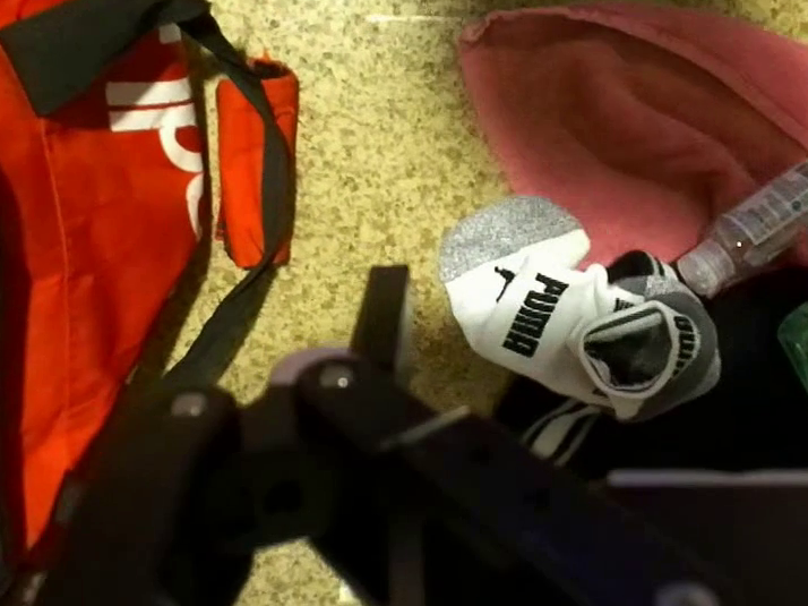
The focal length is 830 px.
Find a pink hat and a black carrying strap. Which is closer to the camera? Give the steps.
Pink hat: at (653, 107), depth ≈ 46.0 cm
Black carrying strap: at (65, 41), depth ≈ 32.0 cm
Depths: 32.0 < 46.0
Answer: black carrying strap
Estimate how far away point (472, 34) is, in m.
0.437
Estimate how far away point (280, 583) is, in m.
0.510
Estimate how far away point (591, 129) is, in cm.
45.7
